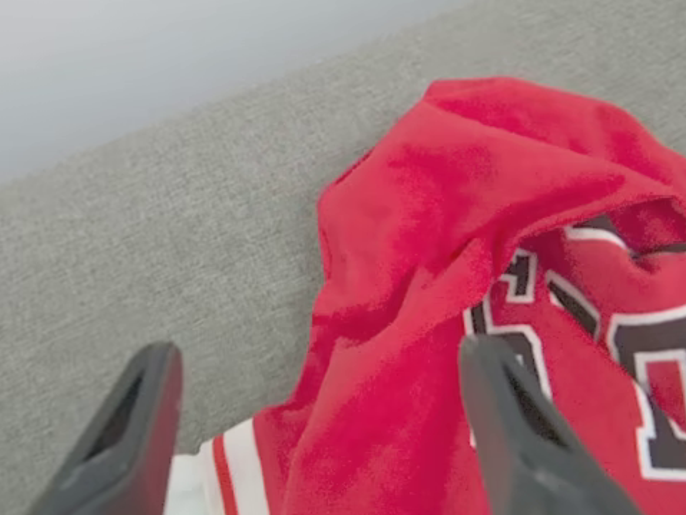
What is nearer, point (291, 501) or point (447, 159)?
point (291, 501)

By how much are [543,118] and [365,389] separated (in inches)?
4.21

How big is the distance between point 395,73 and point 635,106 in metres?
0.097

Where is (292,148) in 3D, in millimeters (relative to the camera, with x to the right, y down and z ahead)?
(-20, -43, 284)

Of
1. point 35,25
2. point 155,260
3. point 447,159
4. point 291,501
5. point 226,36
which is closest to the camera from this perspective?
point 291,501

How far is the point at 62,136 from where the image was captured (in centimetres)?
42.7

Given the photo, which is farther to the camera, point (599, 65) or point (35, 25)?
point (35, 25)

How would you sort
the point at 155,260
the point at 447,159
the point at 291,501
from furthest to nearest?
the point at 155,260 > the point at 447,159 > the point at 291,501

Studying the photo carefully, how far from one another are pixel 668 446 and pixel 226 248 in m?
0.162

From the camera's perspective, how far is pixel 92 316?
0.814 feet

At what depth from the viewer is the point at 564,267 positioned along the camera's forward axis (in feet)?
0.630

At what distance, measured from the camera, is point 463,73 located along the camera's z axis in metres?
0.299

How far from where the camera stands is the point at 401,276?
0.209m

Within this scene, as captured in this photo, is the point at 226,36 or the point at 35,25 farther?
the point at 226,36

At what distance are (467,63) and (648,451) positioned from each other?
0.628 feet

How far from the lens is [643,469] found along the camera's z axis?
156 mm

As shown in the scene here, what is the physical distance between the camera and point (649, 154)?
220mm

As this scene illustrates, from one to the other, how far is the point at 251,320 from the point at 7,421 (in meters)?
0.088

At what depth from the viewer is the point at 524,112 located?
22.7cm

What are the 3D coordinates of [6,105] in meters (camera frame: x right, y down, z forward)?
(-0.189, -0.085, 0.394)

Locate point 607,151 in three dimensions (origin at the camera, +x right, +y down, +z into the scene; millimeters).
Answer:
(82, -33, 221)

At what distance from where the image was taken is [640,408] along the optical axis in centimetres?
16.6

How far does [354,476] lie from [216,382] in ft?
0.238
